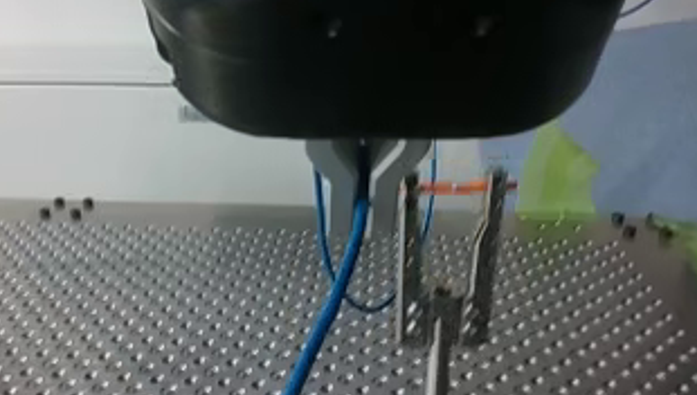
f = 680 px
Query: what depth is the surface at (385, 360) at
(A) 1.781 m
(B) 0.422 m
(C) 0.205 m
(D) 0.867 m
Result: B
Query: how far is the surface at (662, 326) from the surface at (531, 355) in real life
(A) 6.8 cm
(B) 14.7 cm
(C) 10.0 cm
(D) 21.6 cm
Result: C
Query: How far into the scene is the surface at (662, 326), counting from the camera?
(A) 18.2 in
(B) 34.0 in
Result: A
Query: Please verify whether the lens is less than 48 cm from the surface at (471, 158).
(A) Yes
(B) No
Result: B
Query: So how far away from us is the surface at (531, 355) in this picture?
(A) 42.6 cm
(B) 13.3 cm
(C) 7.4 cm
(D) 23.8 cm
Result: A
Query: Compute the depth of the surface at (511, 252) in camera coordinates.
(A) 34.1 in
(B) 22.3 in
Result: B
